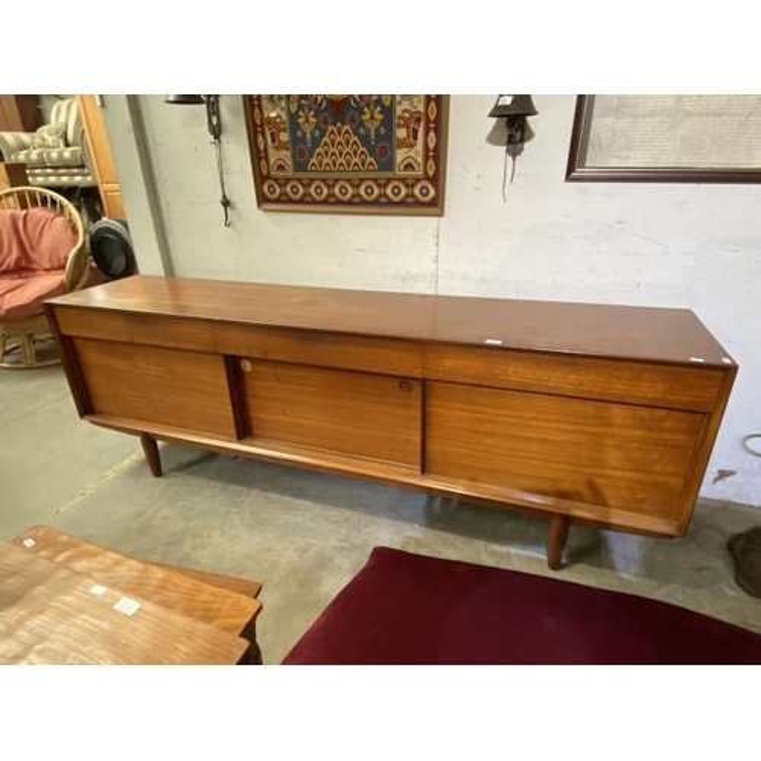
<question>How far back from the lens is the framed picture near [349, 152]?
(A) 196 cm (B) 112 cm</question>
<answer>A</answer>
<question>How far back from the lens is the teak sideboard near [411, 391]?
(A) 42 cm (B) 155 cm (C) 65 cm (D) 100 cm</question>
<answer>B</answer>
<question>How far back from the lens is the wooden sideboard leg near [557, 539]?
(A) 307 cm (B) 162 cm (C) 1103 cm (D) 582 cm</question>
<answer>B</answer>
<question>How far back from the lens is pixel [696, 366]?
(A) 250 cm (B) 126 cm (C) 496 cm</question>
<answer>B</answer>
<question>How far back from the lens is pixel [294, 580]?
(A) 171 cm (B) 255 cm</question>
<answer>A</answer>
